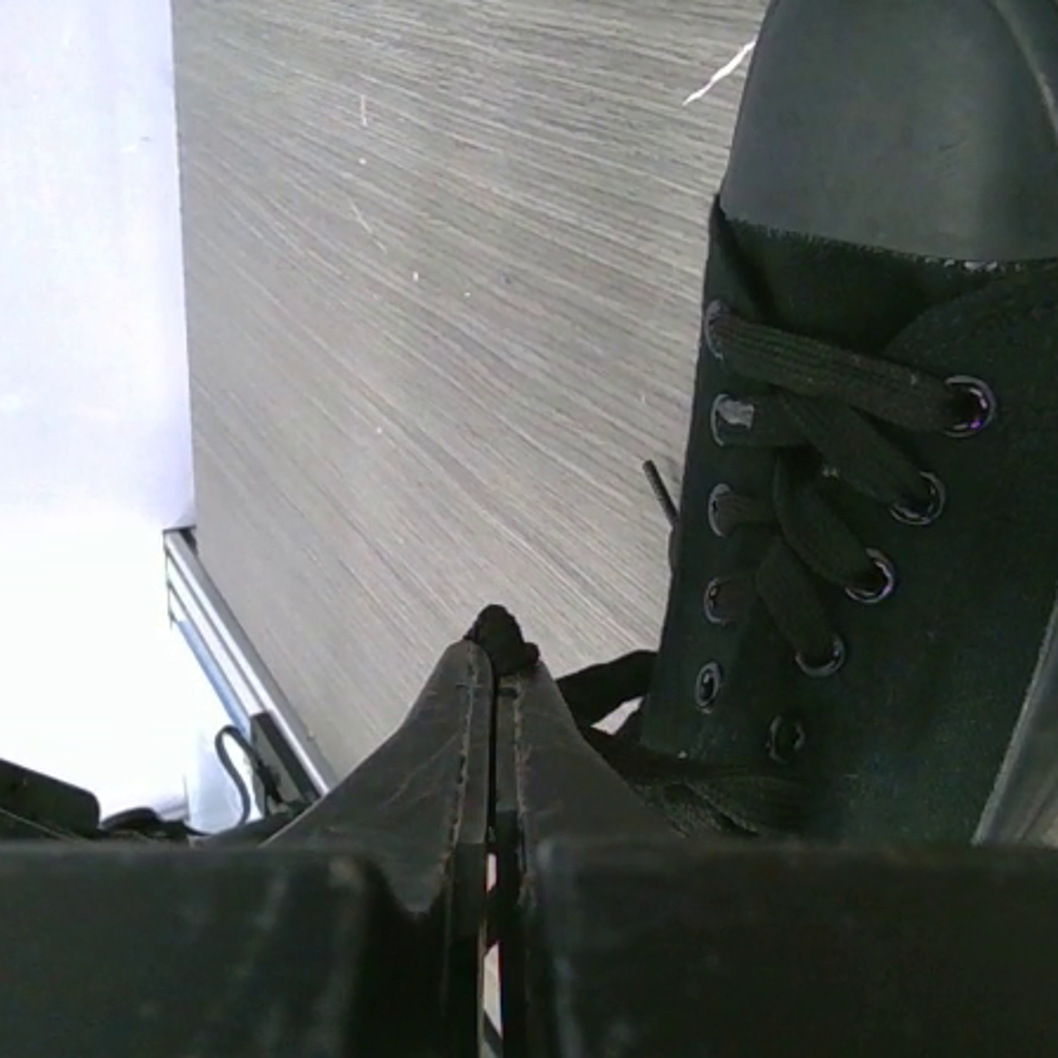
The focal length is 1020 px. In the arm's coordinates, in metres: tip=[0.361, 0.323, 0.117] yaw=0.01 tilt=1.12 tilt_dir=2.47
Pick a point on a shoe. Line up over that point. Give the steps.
Shoe: pixel (981, 369)
Spot straight below the gripper: (754, 606)
Gap right in the image ≈ 0.031 m
Gap up in the image ≈ 0.043 m
Image right, in the arm's axes = (cos(yaw), sin(yaw)) = (cos(0.01), sin(0.01)) = (1.000, 0.010)
Image up, in the arm's axes = (-sin(yaw), cos(yaw)) = (-0.010, 1.000)
Move = gap right * image right + gap up * image up = 0.031 * (1.000, 0.010) + 0.043 * (-0.010, 1.000) = (0.031, 0.043) m
New position = tip + move = (0.361, 0.323) + (0.031, 0.043) = (0.392, 0.366) m
Distance to move = sqrt(0.031^2 + 0.043^2) = 0.053 m
Lined up already (within 0.02 m)? 0.053 >= 0.02, so no
